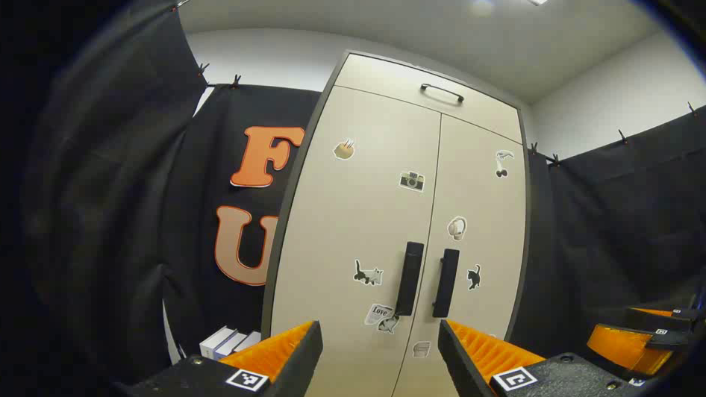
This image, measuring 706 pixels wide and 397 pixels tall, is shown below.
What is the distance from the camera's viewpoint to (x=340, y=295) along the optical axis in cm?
38.6

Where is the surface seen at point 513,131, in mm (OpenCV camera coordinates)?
(437, -218, 529)

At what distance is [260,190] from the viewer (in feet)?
3.022

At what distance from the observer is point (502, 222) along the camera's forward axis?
1.494 feet

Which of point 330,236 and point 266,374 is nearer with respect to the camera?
point 266,374

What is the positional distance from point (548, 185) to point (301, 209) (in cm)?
140.4

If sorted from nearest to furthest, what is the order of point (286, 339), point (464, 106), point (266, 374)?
point (266, 374) < point (286, 339) < point (464, 106)

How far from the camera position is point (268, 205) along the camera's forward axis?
2.998ft

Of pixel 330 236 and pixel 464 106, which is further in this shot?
pixel 464 106

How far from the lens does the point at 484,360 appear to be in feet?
0.245

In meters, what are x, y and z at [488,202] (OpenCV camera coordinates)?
(0.295, 0.008, 0.462)

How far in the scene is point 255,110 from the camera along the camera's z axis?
0.991 m

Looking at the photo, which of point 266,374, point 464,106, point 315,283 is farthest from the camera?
point 464,106

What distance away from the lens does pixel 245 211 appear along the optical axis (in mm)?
896

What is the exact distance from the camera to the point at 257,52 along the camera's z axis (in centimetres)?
150.8

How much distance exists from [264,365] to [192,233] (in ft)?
3.292

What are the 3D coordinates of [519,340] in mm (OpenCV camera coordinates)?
(855, 859, 812)

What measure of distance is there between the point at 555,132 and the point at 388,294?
226.4cm

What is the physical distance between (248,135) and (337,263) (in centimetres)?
83.7

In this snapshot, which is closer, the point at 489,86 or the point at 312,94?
the point at 312,94

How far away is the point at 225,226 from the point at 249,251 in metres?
0.152

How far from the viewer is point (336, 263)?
0.398 metres

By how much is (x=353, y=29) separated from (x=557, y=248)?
2.459m
